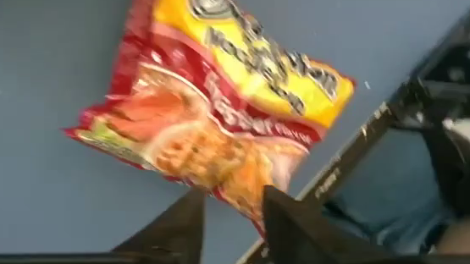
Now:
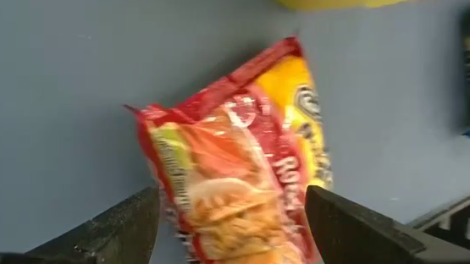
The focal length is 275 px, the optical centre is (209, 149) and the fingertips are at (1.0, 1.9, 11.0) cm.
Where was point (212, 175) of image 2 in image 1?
[151, 136]
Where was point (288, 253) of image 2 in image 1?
[274, 150]
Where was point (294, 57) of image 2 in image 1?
out of view
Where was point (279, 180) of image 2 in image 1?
[211, 99]
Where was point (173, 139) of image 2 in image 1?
[103, 132]
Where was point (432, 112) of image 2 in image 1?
out of view
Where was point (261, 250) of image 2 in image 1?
[233, 165]
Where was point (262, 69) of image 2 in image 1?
[149, 5]
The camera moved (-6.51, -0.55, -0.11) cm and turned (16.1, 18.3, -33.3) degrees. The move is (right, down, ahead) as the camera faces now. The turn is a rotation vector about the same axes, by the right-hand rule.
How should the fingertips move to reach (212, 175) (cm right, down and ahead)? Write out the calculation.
In image 1: (151, 136)
Lens distortion: small
Without the rotation = (151, 136) rotated by (-16.1, -18.3, 33.3) degrees = (49, 152)
Shift in x = 49 − 212 = -163 px
Pixels from centre = 49 − 209 = -160 px
Depth = (focal length × move right − pixels from centre × move ahead) / shift = (275 × (-6.51) − (-160) × (-0.11)) / (-163) = (-1790.25 − 17.6) / (-163) = -1807.85 / (-163) = 11.1 cm
Right of the camera = (x − centre x) × depth / focal length = (212 − 209) × 11.1 / 275 = 0.1 cm
Down from the camera = (y − centre y) × depth / focal length = (175 − 149) × 11.1 / 275 = 1.0 cm
Offset = (right, down, depth) − fingertips = (0.1, 1.0, 11.1) − (1.0, 1.9, 11.0) = (-0.9, -0.9, 0.1) cm
Would closing now pinch that exact spot? yes
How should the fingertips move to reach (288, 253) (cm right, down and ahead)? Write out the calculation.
In image 1: (274, 150)
Lens distortion: small
Without the rotation = (274, 150) rotated by (-16.1, -18.3, 33.3) degrees = (156, 237)
Shift in x = 156 − 288 = -132 px
Pixels from centre = 156 − 209 = -53 px
Depth = (focal length × move right − pixels from centre × move ahead) / shift = (275 × (-6.51) − (-53) × (-0.11)) / (-132) = (-1790.25 − 5.83) / (-132) = -1796.08 / (-132) = 13.6 cm
Right of the camera = (x − centre x) × depth / focal length = (288 − 209) × 13.6 / 275 = 3.9 cm
Down from the camera = (y − centre y) × depth / focal length = (253 − 149) × 13.6 / 275 = 5.1 cm
Offset = (right, down, depth) − fingertips = (3.9, 5.1, 13.6) − (1.0, 1.9, 11.0) = (2.9, 3.2, 2.6) cm
Would closing now pinch that exact spot? no
